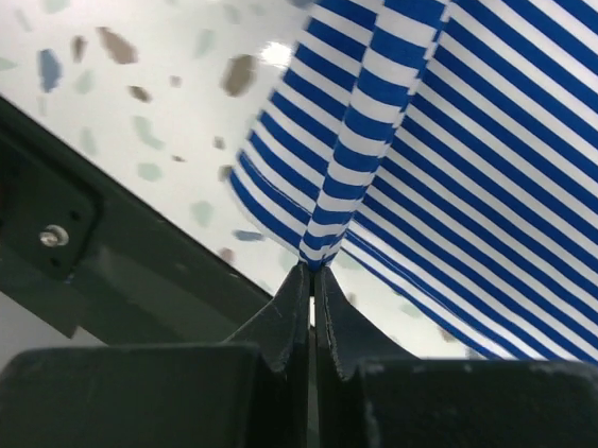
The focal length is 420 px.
- viewer distance to the point at (487,59): 154 millimetres.
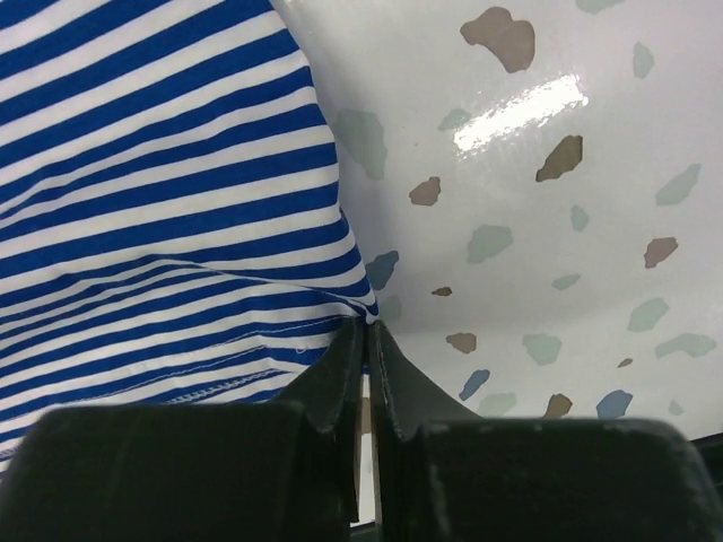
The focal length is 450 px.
- viewer distance to the point at (497,263): 140 millimetres.
